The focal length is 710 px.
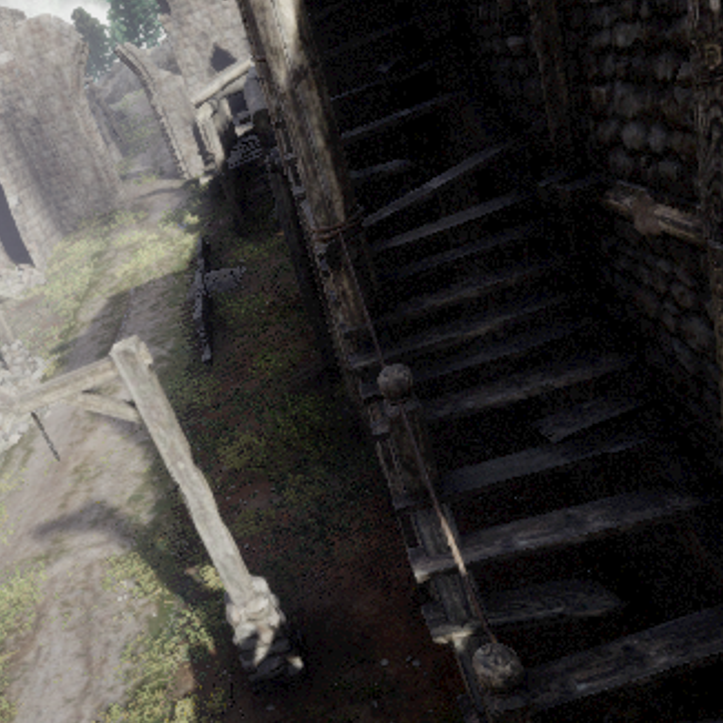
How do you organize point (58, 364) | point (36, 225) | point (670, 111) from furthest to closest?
point (36, 225), point (58, 364), point (670, 111)

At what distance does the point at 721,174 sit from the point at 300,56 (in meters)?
3.36

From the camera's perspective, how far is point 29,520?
13565 millimetres

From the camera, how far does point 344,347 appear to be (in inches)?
381

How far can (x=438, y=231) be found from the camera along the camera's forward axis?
7204 millimetres

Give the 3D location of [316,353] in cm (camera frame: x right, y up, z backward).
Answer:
(-117, 17, -1666)

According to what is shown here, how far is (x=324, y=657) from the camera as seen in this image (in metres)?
9.07

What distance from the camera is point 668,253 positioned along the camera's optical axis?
17.7 ft

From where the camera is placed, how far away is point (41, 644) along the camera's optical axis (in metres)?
10.3

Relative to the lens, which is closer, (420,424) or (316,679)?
(420,424)

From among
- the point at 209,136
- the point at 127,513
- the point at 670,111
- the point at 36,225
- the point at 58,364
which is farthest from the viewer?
the point at 36,225

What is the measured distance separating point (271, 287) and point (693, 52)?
17421 mm

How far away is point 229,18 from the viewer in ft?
109

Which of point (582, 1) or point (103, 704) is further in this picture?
point (103, 704)

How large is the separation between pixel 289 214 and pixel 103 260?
17369 millimetres

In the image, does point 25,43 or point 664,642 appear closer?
point 664,642

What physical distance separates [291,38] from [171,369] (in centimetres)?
1314

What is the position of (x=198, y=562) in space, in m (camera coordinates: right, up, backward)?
(-2.73, -3.31, -11.28)

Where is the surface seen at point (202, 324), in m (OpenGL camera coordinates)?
(-4.28, 0.96, -18.36)

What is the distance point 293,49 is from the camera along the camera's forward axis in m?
5.94

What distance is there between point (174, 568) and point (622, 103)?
928cm

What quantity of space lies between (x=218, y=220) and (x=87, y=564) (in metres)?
19.1

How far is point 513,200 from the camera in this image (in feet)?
24.0
